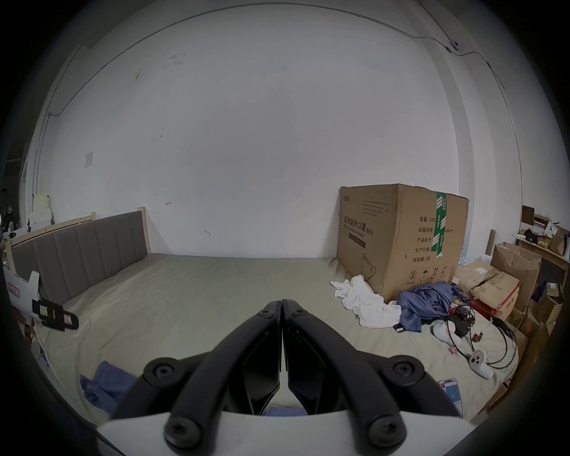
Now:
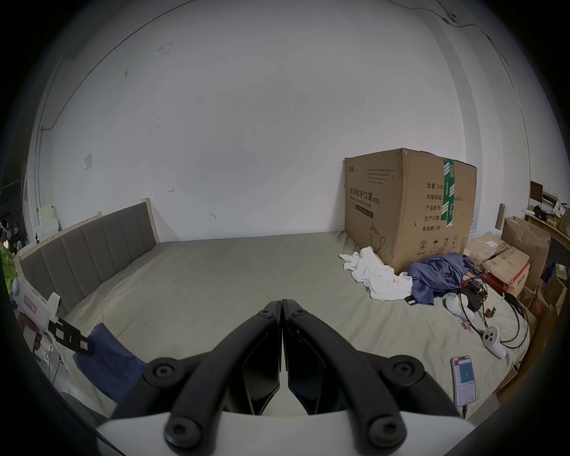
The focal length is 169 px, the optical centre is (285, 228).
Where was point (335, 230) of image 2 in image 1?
[327, 256]
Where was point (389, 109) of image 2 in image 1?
[387, 141]
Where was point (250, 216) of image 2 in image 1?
[244, 237]
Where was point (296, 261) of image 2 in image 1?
[287, 286]
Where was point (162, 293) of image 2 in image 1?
[153, 306]
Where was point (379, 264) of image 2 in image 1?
[369, 292]
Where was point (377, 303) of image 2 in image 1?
[366, 330]
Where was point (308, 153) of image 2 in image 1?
[306, 180]
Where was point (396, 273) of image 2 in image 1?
[386, 302]
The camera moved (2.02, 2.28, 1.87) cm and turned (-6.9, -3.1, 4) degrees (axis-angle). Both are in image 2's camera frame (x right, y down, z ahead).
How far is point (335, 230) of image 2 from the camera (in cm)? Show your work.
In image 1: (327, 256)
Lens distortion: small
With the camera's turn undone = (327, 256) rotated by (6.9, 3.1, -4) degrees = (337, 232)
Parallax in x = 337 - 335 = 2 px, too small to triangulate
Estimated depth ≈ 117.5 cm
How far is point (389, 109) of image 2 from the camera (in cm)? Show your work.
In image 1: (387, 141)
Lens distortion: too large to triangulate
Estimated depth ≈ 86.1 cm
